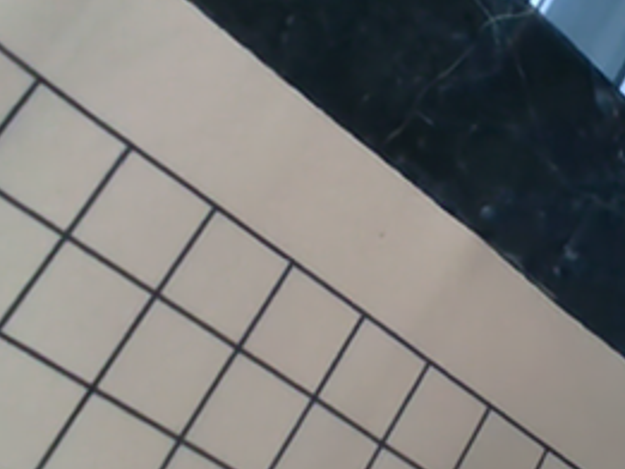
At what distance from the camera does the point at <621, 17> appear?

30.0 centimeters

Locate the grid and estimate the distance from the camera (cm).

<41, 197>, 23.3 centimeters

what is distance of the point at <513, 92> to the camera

28.3 centimeters

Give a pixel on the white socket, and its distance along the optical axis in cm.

Not visible

